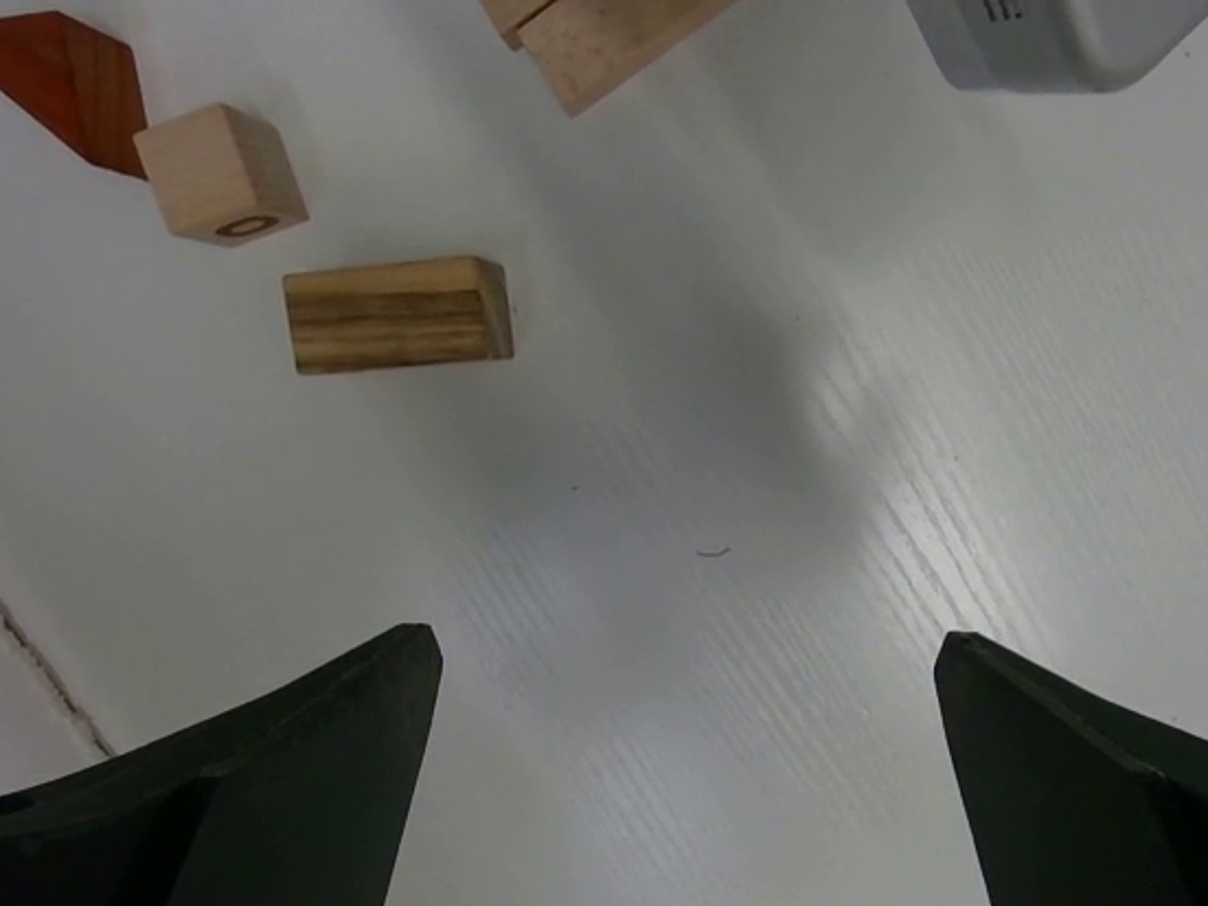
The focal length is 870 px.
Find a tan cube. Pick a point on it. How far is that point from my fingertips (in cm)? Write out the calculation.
Where the fingertips would meet: at (679, 662), depth: about 14.9 cm
Tan cube: at (220, 170), depth: about 24.8 cm
Ahead = object depth - fingertip depth = 24.8 - 14.9 = 9.9 cm
Right of the fingertips: about -13.5 cm
Down from the fingertips: about -12.8 cm
Straight-line distance = sqrt(ahead^2 + right^2 + down^2) = sqrt(9.9^2 + (-13.5)^2 + (-12.8)^2) = 21.1 cm
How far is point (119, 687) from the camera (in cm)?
31.5
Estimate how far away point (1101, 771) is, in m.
0.09
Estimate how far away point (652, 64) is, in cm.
25.9
